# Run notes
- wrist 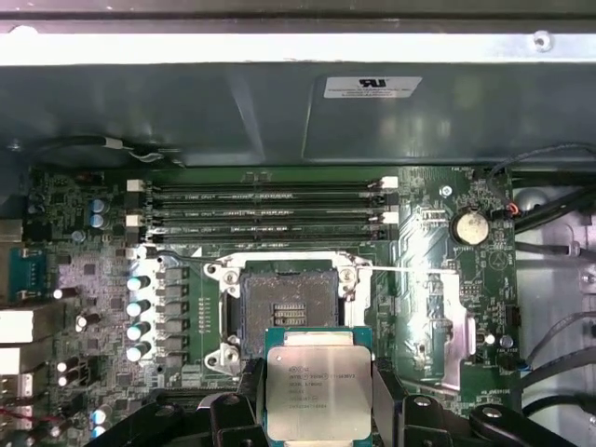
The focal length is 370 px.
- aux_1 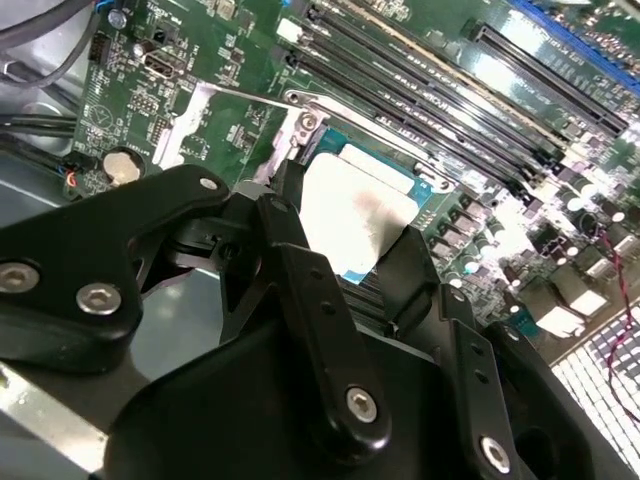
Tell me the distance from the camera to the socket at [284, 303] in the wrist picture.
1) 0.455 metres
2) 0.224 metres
2)
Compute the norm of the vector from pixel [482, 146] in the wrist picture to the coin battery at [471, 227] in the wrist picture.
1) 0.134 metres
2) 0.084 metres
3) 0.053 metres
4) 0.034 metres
3)
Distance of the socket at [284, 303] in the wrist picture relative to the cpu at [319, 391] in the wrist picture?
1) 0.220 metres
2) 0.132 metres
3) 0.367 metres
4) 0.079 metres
4)
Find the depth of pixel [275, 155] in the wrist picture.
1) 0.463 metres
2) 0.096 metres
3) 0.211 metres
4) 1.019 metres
3)
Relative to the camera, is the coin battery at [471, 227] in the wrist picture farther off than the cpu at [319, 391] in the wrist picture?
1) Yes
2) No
1)
